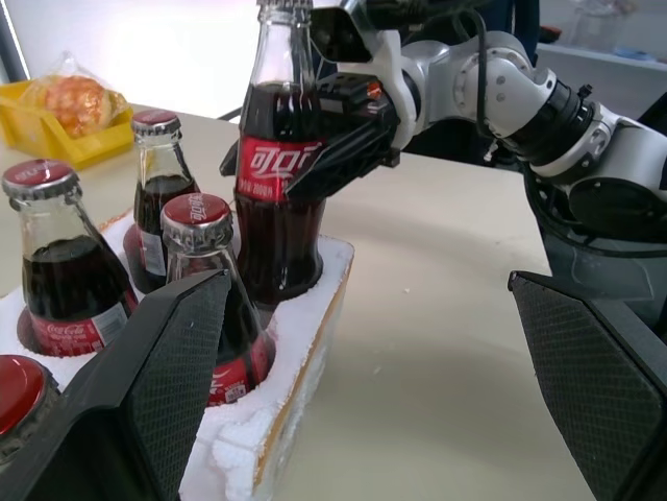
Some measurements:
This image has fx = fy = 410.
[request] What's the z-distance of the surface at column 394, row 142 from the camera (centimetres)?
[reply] Roughly 26.8 cm.
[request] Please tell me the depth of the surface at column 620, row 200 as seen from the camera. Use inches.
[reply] Roughly 11.8 in.
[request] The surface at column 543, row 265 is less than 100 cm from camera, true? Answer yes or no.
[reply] Yes.
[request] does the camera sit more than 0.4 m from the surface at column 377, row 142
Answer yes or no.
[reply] No.
